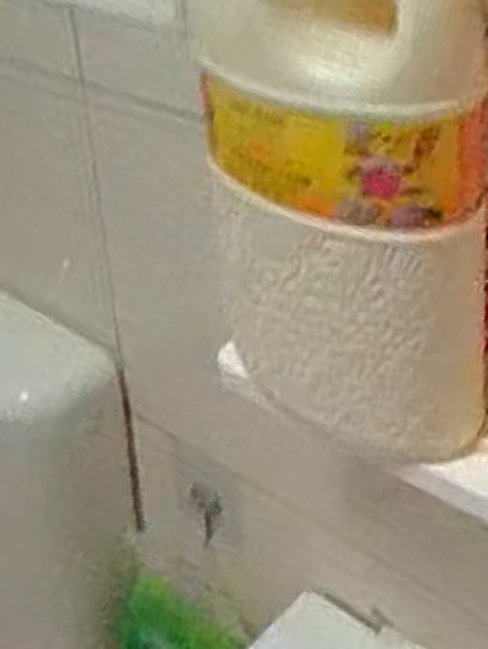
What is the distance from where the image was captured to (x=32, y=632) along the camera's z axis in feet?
3.983

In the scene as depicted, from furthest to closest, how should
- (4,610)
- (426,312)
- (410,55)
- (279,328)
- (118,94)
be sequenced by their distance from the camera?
(4,610)
(118,94)
(279,328)
(426,312)
(410,55)

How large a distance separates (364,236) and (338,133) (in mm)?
46

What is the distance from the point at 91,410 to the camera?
1138 mm

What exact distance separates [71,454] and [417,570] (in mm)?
475

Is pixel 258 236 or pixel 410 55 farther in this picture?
pixel 258 236

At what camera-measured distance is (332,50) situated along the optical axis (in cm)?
38.1

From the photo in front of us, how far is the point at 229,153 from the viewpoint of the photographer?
448 millimetres

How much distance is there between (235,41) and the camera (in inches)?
16.33

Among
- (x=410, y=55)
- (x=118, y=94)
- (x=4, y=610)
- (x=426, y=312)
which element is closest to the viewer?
(x=410, y=55)

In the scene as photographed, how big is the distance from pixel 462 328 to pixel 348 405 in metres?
0.068

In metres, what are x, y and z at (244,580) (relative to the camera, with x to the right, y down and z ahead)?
(0.000, 0.204, 0.844)

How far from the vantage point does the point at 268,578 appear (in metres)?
0.835

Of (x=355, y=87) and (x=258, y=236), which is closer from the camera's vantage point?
(x=355, y=87)

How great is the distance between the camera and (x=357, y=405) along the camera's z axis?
47.8 centimetres

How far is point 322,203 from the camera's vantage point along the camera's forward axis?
16.49 inches

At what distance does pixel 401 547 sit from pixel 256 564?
0.118 m

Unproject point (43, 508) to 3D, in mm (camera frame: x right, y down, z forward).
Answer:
(-225, 204, 1167)

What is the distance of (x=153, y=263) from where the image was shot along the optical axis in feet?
2.594

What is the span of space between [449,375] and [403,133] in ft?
0.397

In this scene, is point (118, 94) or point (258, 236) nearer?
point (258, 236)

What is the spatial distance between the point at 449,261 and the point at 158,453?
48.7 centimetres

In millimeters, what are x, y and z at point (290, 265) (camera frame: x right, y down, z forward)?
(20, -27, 453)
